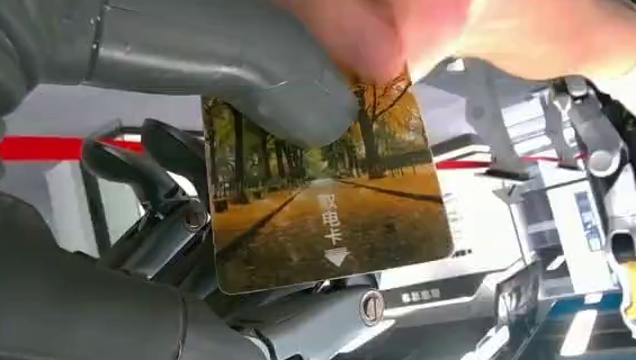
Q1. Tell me the distance between the camera and the surface at (500, 134). Answer in a sentence.
A1. The surface at (500, 134) sits about 9.9 ft away.

Q2. Work out how far the surface at (618, 239) is from the camera's viewpoint. Tell me briefly.
A2. Close to 4.6 ft.

Q3. Which of the surface at (633, 286) and the surface at (491, 129) is at the greater distance from the camera? Answer in a sentence.
A3. The more distant is the surface at (491, 129).

Q4. Estimate the real-world distance between the surface at (491, 129) and the surface at (500, 134). Tell me briefly.
A4. 0.2 ft or so.

